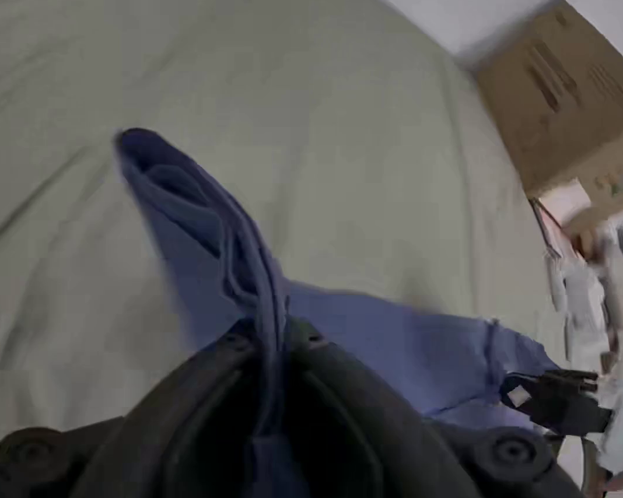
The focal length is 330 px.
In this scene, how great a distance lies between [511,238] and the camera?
0.60 m

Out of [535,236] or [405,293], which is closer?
[405,293]

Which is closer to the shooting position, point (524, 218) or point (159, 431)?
point (159, 431)

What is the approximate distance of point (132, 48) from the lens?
0.27m

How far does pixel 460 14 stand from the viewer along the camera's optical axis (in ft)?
2.86

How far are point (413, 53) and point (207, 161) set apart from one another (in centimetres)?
73.7

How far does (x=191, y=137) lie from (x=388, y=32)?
702mm

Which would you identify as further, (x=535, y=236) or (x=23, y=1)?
(x=535, y=236)

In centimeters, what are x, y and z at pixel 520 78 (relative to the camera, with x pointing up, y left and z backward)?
(53.0, -73.2, -88.6)

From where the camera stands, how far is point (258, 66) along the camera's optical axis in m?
0.36

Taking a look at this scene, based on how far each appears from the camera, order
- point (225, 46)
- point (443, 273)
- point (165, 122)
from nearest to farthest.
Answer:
point (165, 122) → point (225, 46) → point (443, 273)

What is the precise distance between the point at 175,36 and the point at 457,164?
0.51m

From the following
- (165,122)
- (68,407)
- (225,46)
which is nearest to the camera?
(68,407)

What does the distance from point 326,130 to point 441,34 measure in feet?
3.07

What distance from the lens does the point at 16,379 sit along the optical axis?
140mm

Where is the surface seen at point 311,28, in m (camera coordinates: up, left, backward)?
(0.377, -0.009, -0.487)

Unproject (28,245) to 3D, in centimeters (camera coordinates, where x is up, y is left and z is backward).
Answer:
(-0.7, 18.7, -16.9)

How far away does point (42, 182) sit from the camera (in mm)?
185

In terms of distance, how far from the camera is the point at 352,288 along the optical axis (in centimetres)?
31.7

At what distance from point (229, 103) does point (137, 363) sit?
0.26m

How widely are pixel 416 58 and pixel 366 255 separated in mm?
674

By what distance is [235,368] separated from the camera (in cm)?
8.3

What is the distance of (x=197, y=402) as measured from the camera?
6.9 cm
